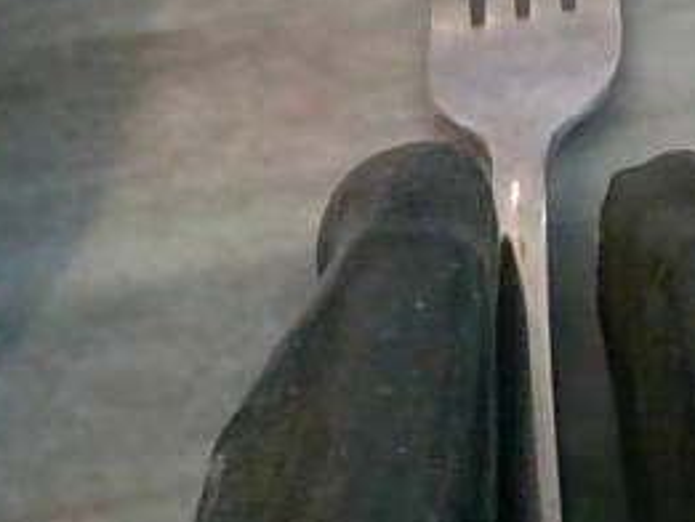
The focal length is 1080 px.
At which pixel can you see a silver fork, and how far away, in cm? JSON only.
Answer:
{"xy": [520, 22], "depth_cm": 12.1}

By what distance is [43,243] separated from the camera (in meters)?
0.125

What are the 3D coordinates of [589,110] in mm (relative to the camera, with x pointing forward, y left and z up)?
(111, -25, 16)

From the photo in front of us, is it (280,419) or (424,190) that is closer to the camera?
(280,419)

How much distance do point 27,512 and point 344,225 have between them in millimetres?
40

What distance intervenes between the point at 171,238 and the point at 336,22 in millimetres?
35

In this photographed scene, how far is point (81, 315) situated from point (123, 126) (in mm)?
27

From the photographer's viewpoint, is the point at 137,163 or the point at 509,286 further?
the point at 137,163

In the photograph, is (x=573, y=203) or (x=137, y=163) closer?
(x=573, y=203)

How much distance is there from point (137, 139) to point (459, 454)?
3.09 inches

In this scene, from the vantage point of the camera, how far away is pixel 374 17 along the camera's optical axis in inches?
5.14

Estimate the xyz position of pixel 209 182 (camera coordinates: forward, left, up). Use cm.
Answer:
(12.3, 1.5, 0.9)

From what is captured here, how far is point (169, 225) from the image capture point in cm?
12.1

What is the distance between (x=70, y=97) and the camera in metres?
0.140

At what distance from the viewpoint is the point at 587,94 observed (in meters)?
0.112

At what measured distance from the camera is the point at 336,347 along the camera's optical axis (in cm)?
7.4

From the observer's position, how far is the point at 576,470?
91mm

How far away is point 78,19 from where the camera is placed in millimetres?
150
